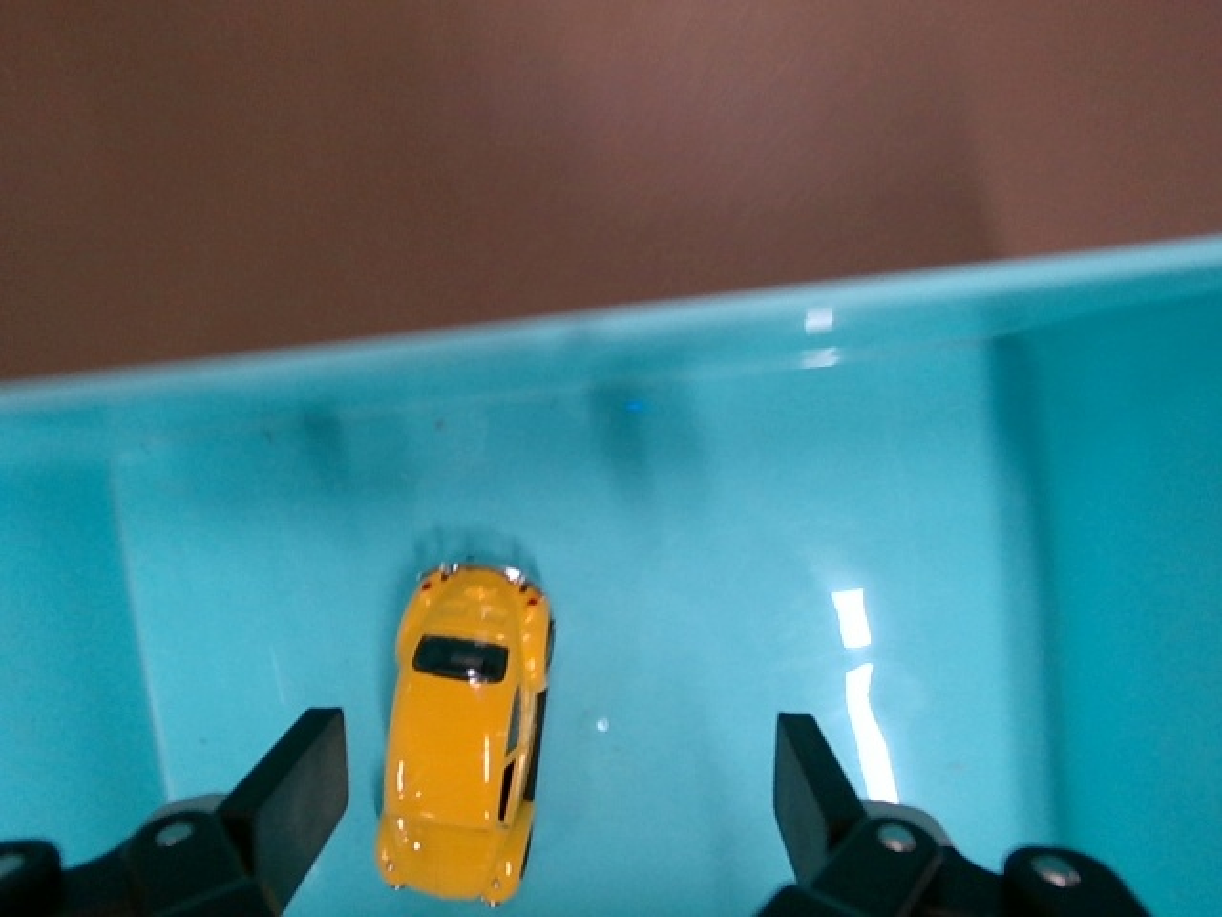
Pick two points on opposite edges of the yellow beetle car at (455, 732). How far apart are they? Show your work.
True size: about 4.5 cm
Opposite edges: (391, 725), (539, 741)
Size in the image = sqrt((539 - 391)^2 + (741 - 725)^2) = 149 px
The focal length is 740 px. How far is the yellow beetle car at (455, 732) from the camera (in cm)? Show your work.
Distance from the camera = focal length * true size / size in the image = 740 * 4.5 / 149 = 22.3 cm
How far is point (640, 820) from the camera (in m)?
0.24
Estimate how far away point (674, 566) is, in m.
0.24
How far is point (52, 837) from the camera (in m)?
0.21
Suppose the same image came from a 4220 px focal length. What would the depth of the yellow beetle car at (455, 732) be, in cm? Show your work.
Distance from the camera = focal length * true size / size in the image = 4220 * 4.5 / 149 = 127.4 cm
